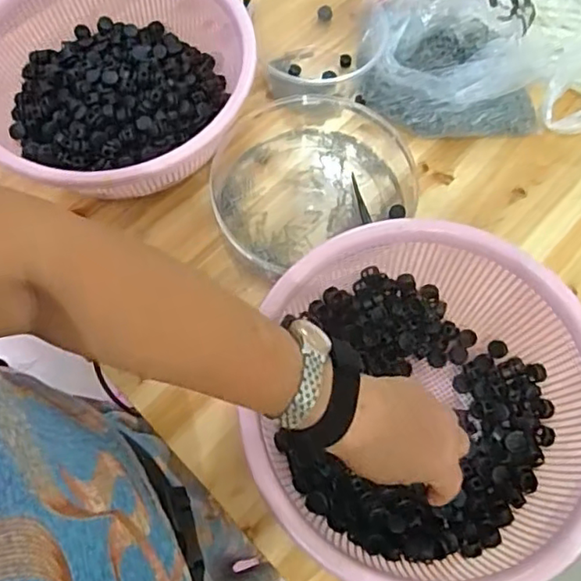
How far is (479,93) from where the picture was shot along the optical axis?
0.610m

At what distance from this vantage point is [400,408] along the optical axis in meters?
0.418

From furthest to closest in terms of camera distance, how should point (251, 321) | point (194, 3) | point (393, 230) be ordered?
1. point (194, 3)
2. point (393, 230)
3. point (251, 321)

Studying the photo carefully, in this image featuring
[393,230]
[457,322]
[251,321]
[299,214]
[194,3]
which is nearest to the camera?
[251,321]

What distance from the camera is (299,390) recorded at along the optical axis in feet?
1.210

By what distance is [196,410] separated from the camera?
551 millimetres

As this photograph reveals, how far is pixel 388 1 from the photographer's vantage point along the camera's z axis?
2.178ft

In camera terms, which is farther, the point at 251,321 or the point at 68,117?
the point at 68,117

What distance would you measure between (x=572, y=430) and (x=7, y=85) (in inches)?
28.49

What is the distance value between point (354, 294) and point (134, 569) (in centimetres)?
31.5

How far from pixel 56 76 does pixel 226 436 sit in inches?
16.06

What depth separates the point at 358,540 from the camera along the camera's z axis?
47.1 centimetres

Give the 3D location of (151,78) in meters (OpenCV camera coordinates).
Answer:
(-0.147, -0.224, 0.627)

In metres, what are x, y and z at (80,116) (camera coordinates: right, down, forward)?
(-0.208, -0.173, 0.594)

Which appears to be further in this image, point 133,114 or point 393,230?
point 133,114

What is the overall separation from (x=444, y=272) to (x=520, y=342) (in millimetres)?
92

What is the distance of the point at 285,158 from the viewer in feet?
2.110

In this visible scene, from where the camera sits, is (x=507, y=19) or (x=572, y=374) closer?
(x=572, y=374)

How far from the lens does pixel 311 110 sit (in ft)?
2.173

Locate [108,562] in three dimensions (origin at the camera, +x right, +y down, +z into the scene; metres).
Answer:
(-0.079, 0.118, 0.270)

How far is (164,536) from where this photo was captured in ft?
1.162

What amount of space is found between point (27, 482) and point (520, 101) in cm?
60.1

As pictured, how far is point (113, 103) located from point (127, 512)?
434mm
